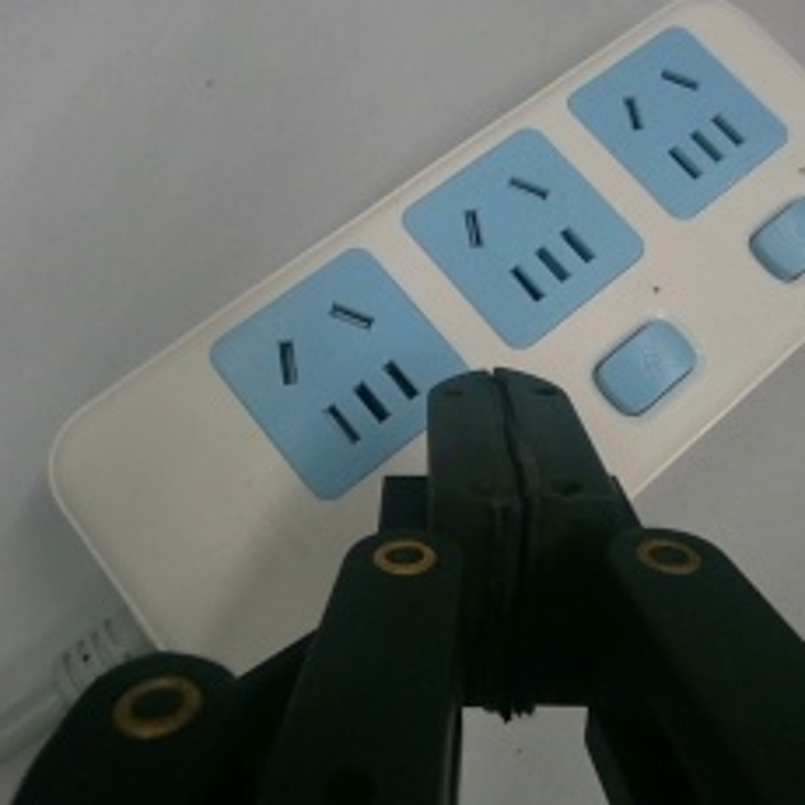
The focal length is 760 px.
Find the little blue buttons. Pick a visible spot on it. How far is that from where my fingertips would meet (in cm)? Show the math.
Where the fingertips would meet: pixel (485, 435), depth ≈ 11.4 cm
Little blue buttons: pixel (645, 369), depth ≈ 13.4 cm
Forward = object depth − fingertip depth = 13.4 − 11.4 = 2.0 cm
Right of the fingertips ≈ 3.0 cm
Down from the fingertips ≈ -1.0 cm
Distance = √(forward² + right² + down²) = √(2.0² + 3.0² + (-1.0)²) = 3.7 cm
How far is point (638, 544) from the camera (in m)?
0.072
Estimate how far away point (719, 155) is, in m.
0.148
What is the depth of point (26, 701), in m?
0.141
